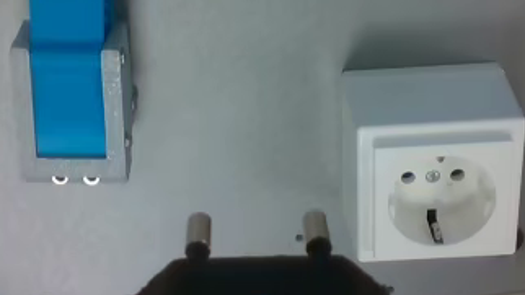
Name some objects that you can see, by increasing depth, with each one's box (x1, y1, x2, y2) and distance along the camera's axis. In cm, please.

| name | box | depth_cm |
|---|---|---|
| grey metal bracket | [10, 21, 135, 186] | 35.5 |
| white power socket | [342, 64, 525, 261] | 35.8 |

